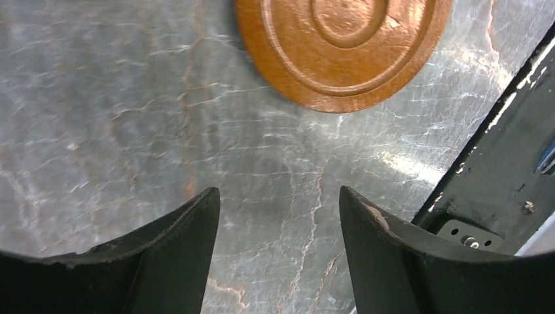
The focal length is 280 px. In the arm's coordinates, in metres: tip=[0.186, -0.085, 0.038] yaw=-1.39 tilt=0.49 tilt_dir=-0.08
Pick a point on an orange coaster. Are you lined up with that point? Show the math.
Orange coaster: pixel (340, 50)
Where the gripper would land: (271, 168)
Gap right in the image ~ 0.035 m
Gap up in the image ~ 0.069 m
Image right, in the arm's axes = (cos(yaw), sin(yaw)) = (cos(-1.39), sin(-1.39)) = (0.180, -0.984)
Image up, in the arm's axes = (-sin(yaw), cos(yaw)) = (0.984, 0.180)
Move = gap right * image right + gap up * image up = 0.035 * (0.180, -0.984) + 0.069 * (0.984, 0.180) = (0.074, -0.022) m
Target = tip + move = (0.186, -0.085) + (0.074, -0.022) = (0.260, -0.107) m
Length of the move = sqrt(0.074**2 + (-0.022)**2) = 0.077 m
Lined up (within 0.02 m)? 0.077 >= 0.02, so no
